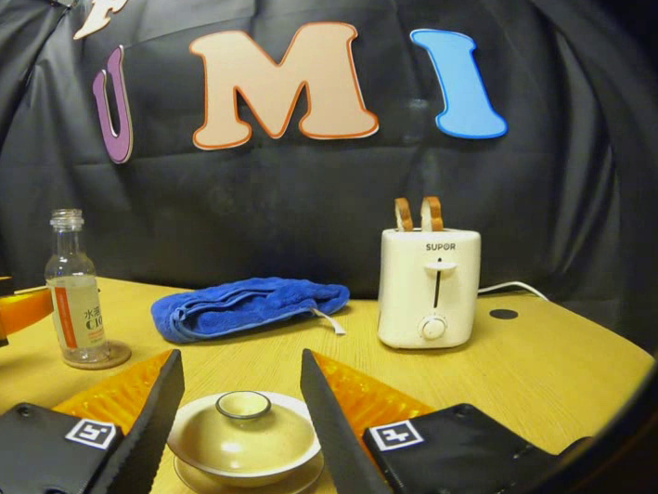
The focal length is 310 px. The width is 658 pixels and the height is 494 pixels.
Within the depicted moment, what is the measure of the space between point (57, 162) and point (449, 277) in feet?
3.26

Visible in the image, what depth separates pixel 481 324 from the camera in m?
0.46

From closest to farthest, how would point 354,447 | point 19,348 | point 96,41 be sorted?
point 354,447 → point 19,348 → point 96,41

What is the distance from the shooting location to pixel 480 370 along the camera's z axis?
1.001 ft

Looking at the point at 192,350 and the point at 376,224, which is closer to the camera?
the point at 192,350

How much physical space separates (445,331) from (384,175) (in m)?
0.35

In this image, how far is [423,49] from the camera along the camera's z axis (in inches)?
20.14

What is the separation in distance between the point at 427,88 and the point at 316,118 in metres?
0.26

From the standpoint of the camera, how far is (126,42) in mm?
493

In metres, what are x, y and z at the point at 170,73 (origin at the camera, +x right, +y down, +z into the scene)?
(-0.344, -0.465, 0.513)

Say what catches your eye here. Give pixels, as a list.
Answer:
- lidded teacup (244, 442)

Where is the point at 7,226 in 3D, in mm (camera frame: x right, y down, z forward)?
(-1137, -63, 601)

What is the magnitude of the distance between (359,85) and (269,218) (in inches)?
14.48

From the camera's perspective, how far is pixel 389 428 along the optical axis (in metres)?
0.08

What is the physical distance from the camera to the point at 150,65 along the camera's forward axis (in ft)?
1.67

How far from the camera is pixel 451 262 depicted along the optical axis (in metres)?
0.35

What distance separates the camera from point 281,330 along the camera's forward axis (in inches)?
18.10

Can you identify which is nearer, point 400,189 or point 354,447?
point 354,447
